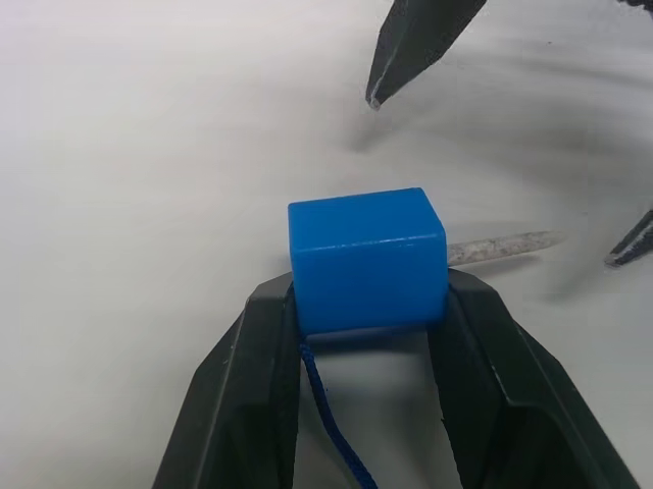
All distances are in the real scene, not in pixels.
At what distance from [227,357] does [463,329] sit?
40 millimetres

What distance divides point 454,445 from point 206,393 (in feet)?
0.151

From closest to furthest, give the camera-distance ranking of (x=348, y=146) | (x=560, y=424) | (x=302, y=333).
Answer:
1. (x=560, y=424)
2. (x=302, y=333)
3. (x=348, y=146)

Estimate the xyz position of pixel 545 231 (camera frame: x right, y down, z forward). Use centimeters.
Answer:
(5.8, -0.3, 10.6)

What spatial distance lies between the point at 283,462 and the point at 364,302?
0.032 m

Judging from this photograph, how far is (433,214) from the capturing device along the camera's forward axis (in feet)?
0.264

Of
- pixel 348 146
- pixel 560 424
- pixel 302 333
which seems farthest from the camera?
pixel 348 146

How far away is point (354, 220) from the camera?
0.081 meters

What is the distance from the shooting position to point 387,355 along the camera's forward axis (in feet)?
0.307

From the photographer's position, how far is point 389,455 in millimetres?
83

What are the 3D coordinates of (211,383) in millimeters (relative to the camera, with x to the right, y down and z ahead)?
(-18, 22, 63)

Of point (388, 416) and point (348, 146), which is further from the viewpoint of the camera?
point (348, 146)

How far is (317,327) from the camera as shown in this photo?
80mm

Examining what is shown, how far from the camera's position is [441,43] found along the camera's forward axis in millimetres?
106

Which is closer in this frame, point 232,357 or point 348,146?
point 232,357

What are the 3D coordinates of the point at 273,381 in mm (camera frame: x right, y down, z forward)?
(-8, 22, 63)

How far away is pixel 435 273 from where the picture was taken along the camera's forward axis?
0.252 feet

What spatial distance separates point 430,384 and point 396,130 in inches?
3.21

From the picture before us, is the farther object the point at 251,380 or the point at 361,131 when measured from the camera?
the point at 361,131

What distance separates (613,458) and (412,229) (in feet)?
0.149

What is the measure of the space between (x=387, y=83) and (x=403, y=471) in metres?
0.096

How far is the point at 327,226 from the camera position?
0.265 ft

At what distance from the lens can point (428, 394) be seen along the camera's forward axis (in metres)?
0.089
